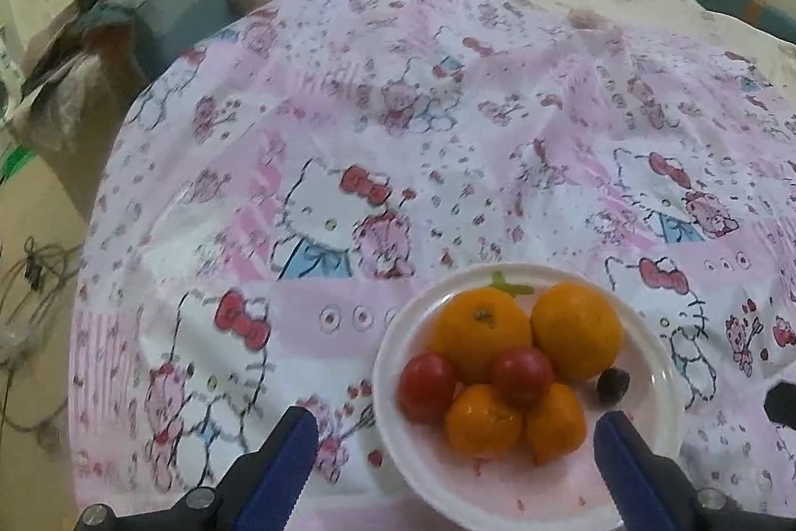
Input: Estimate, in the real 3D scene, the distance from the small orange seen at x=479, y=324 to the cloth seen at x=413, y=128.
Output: 25.5 cm.
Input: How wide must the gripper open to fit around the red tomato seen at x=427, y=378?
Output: 3.2 cm.
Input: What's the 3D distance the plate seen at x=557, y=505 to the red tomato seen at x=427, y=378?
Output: 10.5 cm.
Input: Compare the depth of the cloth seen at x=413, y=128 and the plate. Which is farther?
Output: The cloth.
